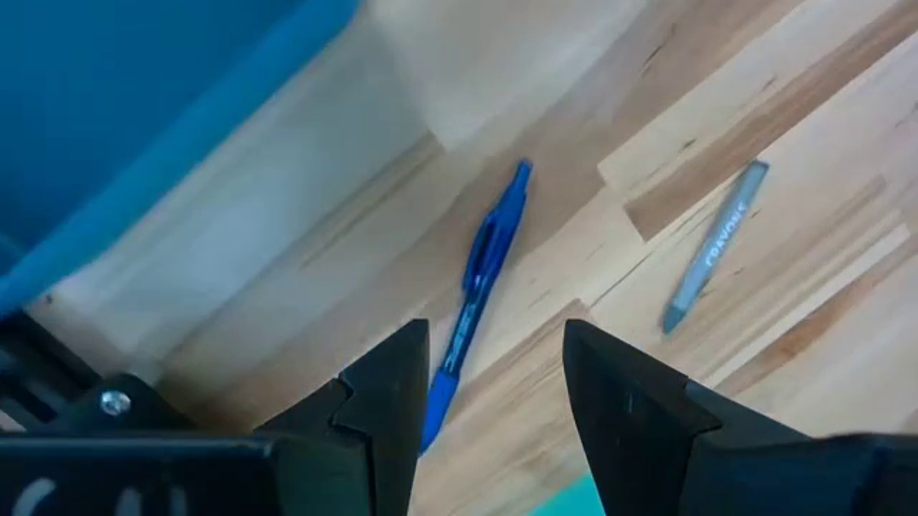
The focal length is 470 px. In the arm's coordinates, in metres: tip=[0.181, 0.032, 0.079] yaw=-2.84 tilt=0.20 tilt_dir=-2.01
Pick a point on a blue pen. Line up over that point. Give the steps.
Blue pen: pixel (502, 221)
Spot straight below the gripper: (456, 262)
Gap right in the image ~ 0.019 m
Gap up in the image ~ 0.018 m
Image right, in the arm's axes = (cos(yaw), sin(yaw)) = (cos(-2.84), sin(-2.84)) = (-0.955, -0.297)
Image up, in the arm's axes = (-sin(yaw), cos(yaw)) = (0.297, -0.955)
Move = gap right * image right + gap up * image up = 0.019 * (-0.955, -0.297) + 0.018 * (0.297, -0.955) = (-0.013, -0.023) m
New position = tip + move = (0.181, 0.032) + (-0.013, -0.023) = (0.168, 0.009) m
Length of the move = sqrt((-0.013)**2 + (-0.023)**2) = 0.026 m
Lined up to begin with (within 0.02 m)? 0.026 >= 0.02, so no
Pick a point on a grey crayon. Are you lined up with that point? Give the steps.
Grey crayon: pixel (737, 205)
Spot straight below the gripper: (456, 262)
Gap right in the image ~ 0.131 m
Gap up in the image ~ 0.023 m
Image right, in the arm's axes = (cos(yaw), sin(yaw)) = (cos(-2.84), sin(-2.84)) = (-0.955, -0.297)
Image up, in the arm's axes = (-sin(yaw), cos(yaw)) = (0.297, -0.955)
Move = gap right * image right + gap up * image up = 0.131 * (-0.955, -0.297) + 0.023 * (0.297, -0.955) = (-0.118, -0.061) m
New position = tip + move = (0.181, 0.032) + (-0.118, -0.061) = (0.063, -0.029) m
Length of the move = sqrt((-0.118)**2 + (-0.061)**2) = 0.133 m
Lined up (within 0.02 m)? 0.133 >= 0.02, so no
